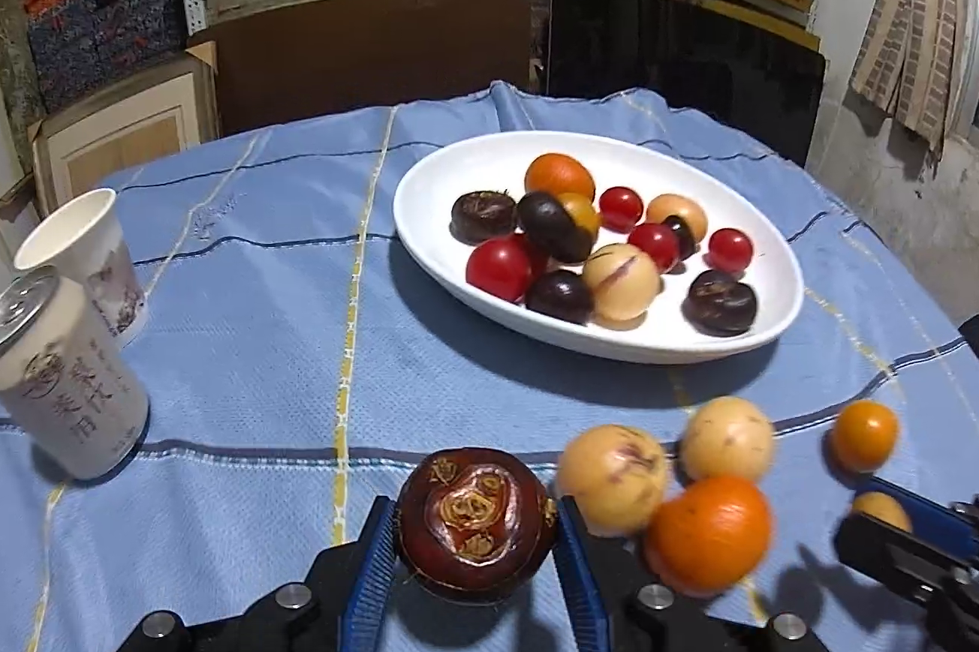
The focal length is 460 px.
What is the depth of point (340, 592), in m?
0.082
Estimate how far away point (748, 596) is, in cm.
14.6
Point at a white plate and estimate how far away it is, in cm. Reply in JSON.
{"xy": [486, 160], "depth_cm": 31.1}
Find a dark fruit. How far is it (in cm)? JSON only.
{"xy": [477, 519], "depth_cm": 10.7}
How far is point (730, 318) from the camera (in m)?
0.208
